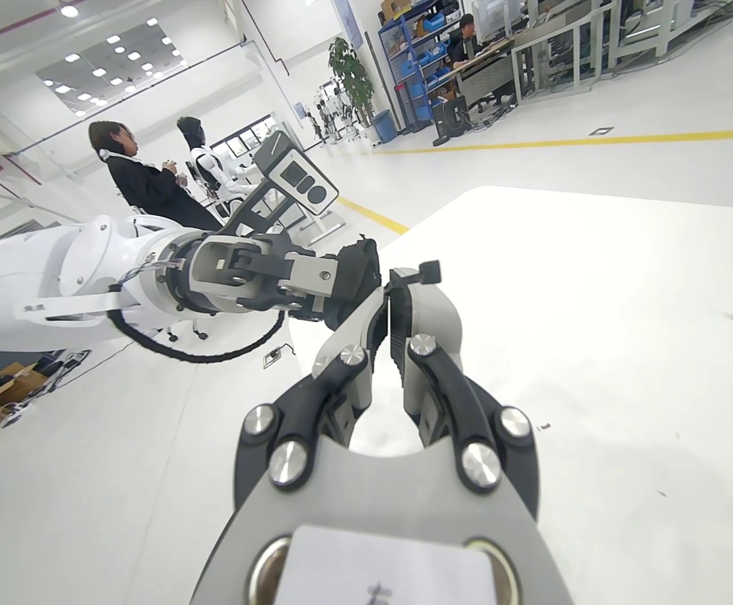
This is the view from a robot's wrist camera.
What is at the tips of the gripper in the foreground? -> A small black object
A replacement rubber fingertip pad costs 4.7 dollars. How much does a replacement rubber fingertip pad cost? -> 4.7 dollars
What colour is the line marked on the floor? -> The line on the floor is yellow.
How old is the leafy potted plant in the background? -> Can't tell from the photo
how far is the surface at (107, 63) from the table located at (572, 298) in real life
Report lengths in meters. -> Looks like 7.563 metres.
